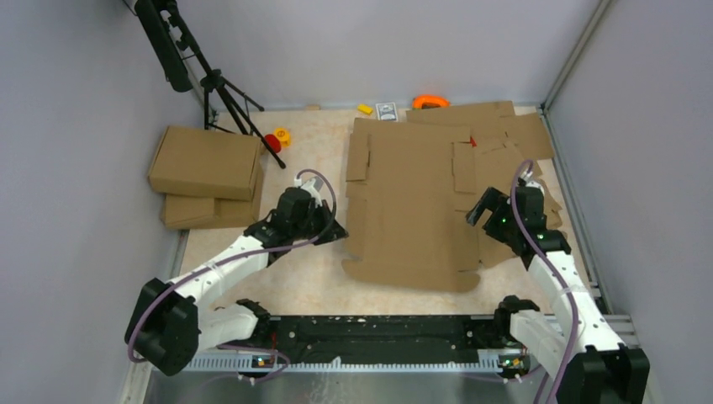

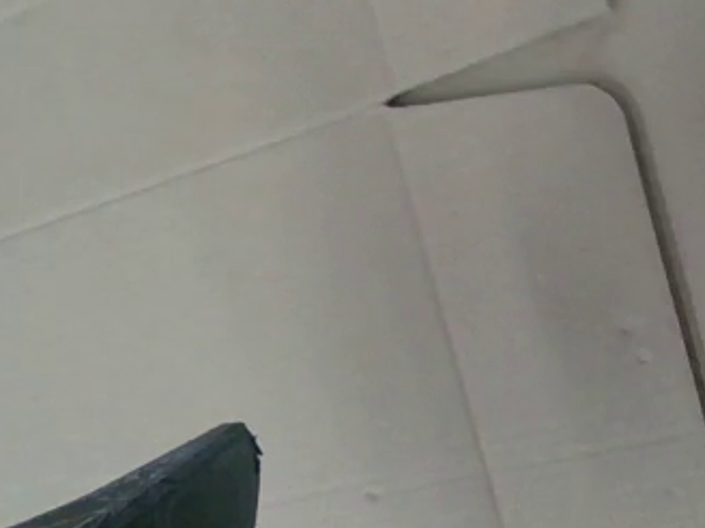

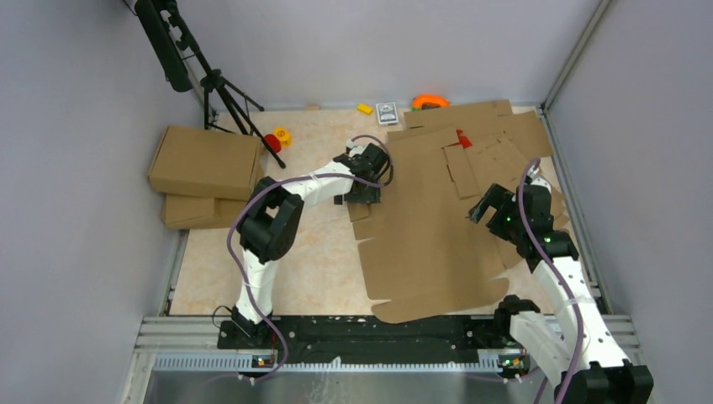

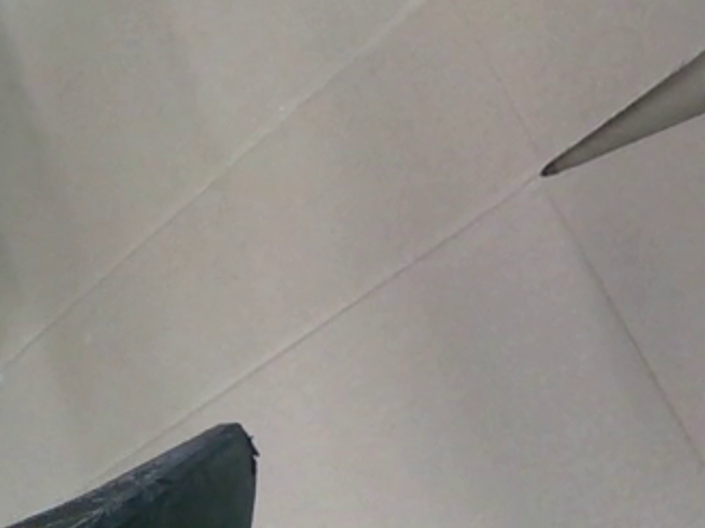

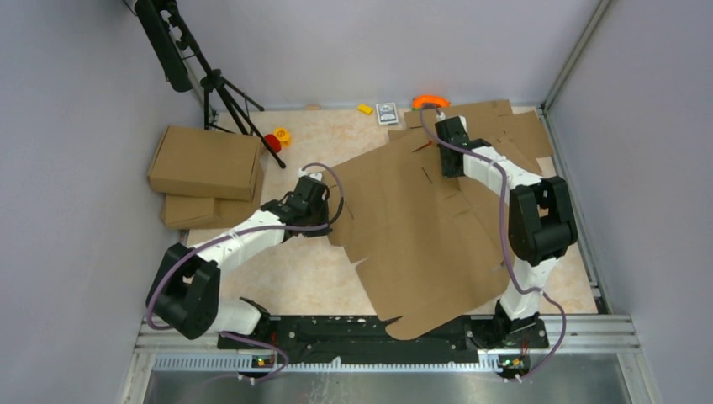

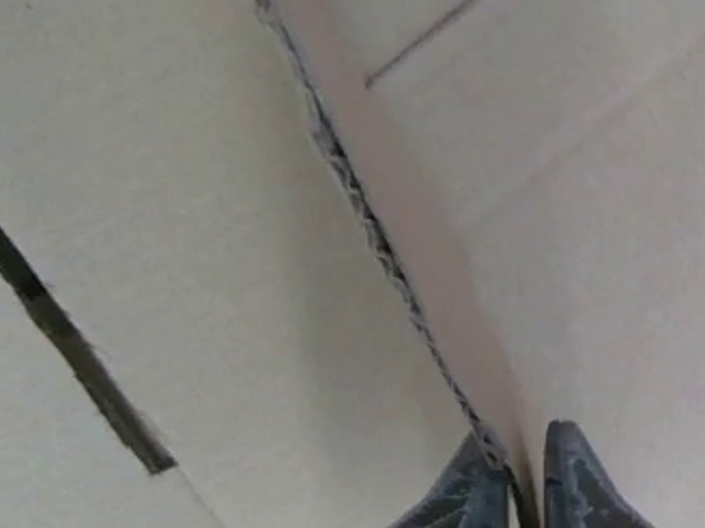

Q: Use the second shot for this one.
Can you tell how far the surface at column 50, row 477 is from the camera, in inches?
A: About 12.0 inches from the camera.
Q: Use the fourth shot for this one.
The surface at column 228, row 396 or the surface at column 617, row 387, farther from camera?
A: That would be the surface at column 228, row 396.
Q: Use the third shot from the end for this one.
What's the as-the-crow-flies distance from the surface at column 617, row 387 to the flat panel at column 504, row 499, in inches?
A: About 2.2 inches.
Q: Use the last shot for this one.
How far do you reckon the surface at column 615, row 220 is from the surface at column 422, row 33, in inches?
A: Approximately 2.0 inches.
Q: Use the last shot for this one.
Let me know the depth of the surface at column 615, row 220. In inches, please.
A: I'd estimate 6.9 inches.
